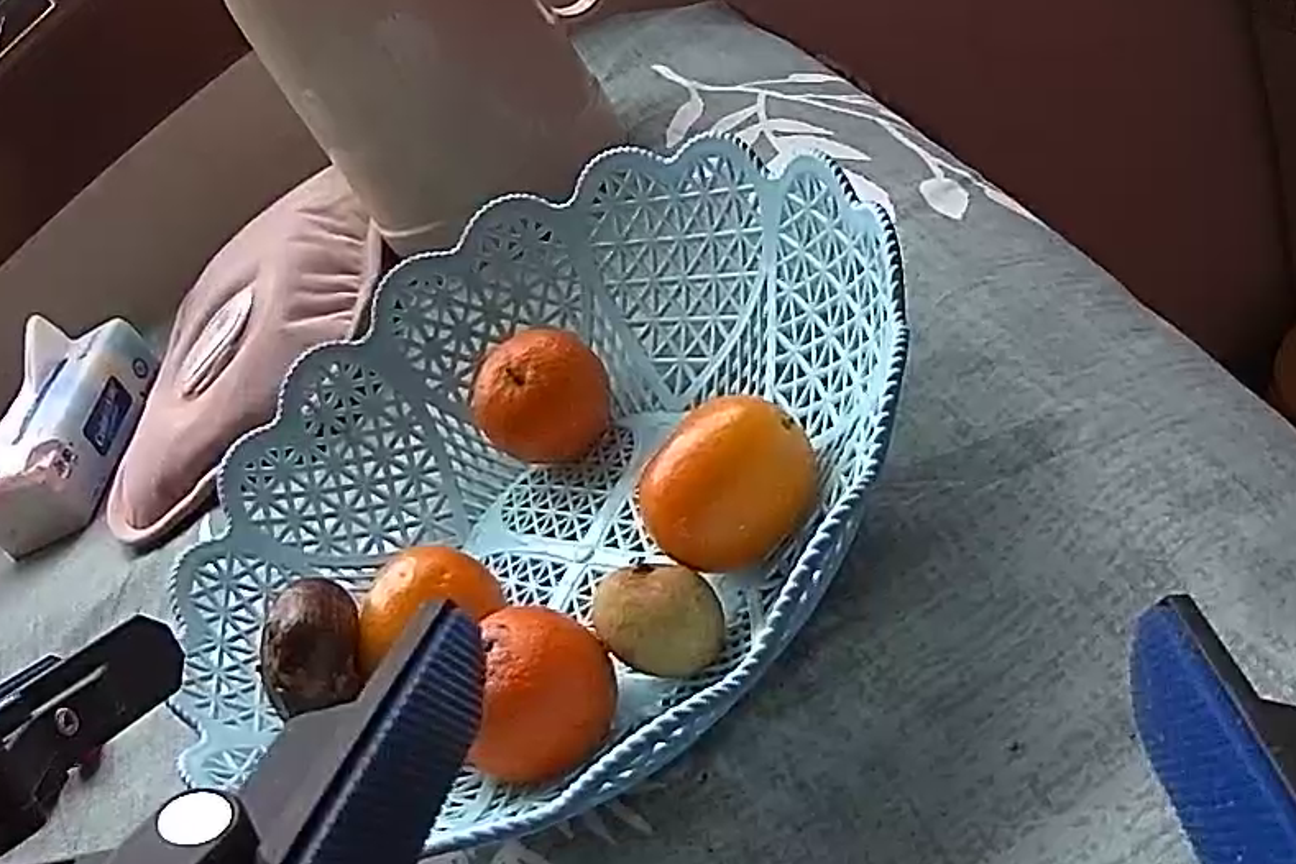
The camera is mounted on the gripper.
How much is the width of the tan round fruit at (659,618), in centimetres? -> ~2.9 cm.
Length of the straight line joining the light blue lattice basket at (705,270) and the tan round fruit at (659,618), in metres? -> ~0.117 m.
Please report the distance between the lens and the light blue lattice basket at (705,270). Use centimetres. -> ~29.2 cm.
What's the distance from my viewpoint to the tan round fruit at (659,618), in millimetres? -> ~206 mm.
